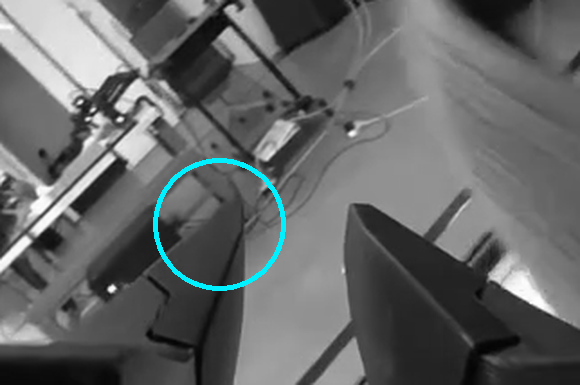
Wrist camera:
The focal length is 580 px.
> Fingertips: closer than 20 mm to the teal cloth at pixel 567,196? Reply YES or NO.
NO.
